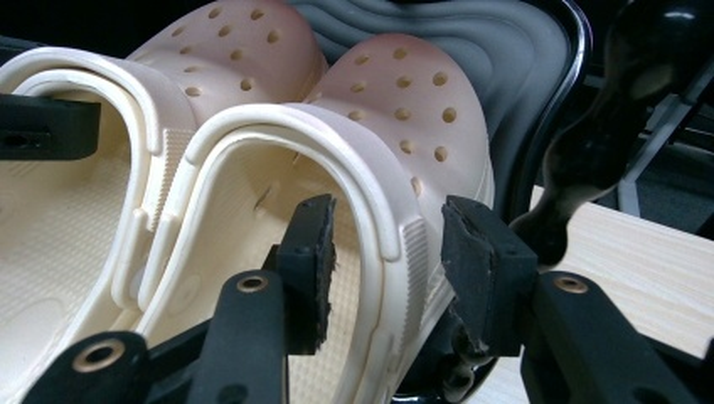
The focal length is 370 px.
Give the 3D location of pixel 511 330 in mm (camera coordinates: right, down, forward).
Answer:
(32, 27, 75)

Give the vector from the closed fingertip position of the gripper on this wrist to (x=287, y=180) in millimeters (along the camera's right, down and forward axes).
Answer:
(-43, -17, 67)

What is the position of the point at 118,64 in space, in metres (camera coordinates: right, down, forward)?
(-0.084, -0.048, 0.128)

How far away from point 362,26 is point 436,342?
0.23 m

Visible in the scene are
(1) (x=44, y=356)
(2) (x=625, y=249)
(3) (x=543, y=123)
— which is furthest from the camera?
(2) (x=625, y=249)

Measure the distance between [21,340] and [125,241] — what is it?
0.264 ft

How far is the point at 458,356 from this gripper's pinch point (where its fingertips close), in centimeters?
7.3

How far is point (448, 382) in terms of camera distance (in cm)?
15.8

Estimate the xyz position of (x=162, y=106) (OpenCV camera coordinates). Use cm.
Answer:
(-6.9, -3.4, 12.9)

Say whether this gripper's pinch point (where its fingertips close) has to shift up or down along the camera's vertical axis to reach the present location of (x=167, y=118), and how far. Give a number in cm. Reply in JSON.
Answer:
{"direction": "up", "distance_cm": 3.6}

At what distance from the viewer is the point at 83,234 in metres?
0.17

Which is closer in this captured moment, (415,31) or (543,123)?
(543,123)

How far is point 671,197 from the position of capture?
1.55m

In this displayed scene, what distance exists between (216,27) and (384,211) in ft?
0.49

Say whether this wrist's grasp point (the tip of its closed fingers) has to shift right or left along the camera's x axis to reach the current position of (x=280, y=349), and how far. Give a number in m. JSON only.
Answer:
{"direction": "left", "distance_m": 0.020}

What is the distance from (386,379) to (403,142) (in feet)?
0.30

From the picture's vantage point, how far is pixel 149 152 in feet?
0.41

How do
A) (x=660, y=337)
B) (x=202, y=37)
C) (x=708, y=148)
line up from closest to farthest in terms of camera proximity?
1. (x=202, y=37)
2. (x=660, y=337)
3. (x=708, y=148)

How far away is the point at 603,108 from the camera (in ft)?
0.25

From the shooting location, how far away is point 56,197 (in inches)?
6.68

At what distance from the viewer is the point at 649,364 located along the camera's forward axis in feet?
0.17

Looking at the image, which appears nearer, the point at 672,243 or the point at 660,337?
the point at 660,337

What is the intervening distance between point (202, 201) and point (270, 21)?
0.12 m

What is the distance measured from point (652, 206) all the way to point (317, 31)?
1.76 meters

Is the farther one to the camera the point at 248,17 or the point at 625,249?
the point at 625,249

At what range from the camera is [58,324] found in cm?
15.8

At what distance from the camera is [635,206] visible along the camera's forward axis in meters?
1.49
